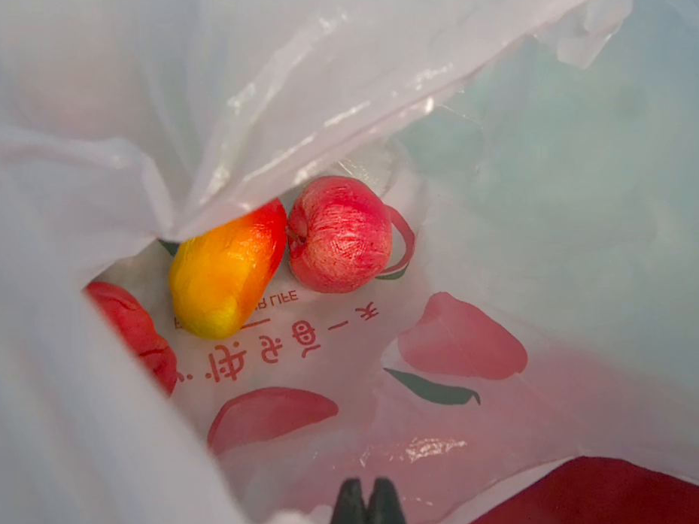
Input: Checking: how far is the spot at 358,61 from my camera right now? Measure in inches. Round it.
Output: 3 in
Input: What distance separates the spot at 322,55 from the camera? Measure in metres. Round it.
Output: 0.08 m
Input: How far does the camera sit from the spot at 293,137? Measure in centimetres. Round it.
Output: 8 cm
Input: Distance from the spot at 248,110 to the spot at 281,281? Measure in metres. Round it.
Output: 0.22 m
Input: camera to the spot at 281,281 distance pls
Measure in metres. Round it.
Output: 0.30 m
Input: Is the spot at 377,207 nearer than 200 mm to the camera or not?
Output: No
